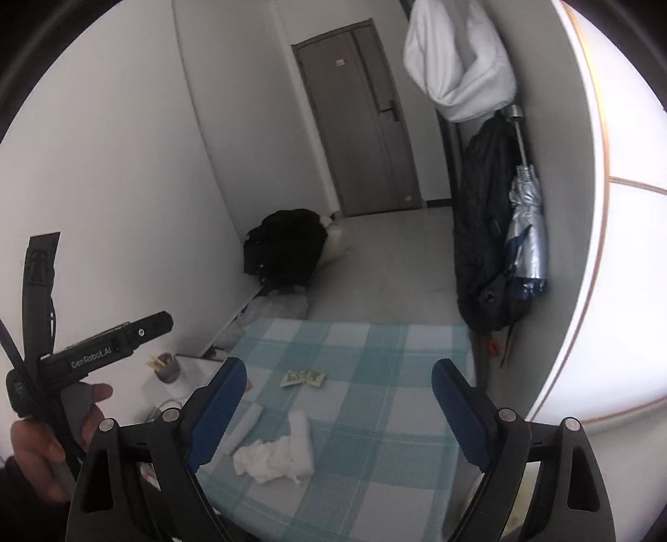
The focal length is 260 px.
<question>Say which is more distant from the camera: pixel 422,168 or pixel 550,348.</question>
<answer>pixel 422,168</answer>
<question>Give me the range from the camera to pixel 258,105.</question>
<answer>around 147.9 centimetres</answer>
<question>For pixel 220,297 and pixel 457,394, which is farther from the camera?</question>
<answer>pixel 220,297</answer>
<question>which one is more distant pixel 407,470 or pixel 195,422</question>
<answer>pixel 407,470</answer>
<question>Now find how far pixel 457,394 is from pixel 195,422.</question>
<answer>around 9.1 centimetres</answer>
